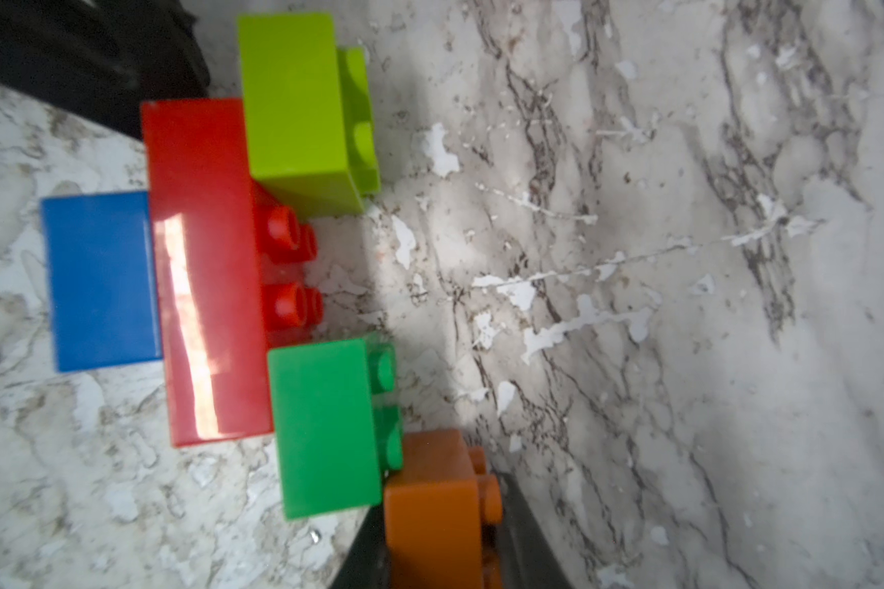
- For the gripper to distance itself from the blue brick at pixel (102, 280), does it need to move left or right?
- Right.
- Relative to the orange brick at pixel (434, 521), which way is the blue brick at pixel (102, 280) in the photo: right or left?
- Left.
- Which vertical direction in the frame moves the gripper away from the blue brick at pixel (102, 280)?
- Down.
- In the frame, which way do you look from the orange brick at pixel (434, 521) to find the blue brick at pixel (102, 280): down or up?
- Up.
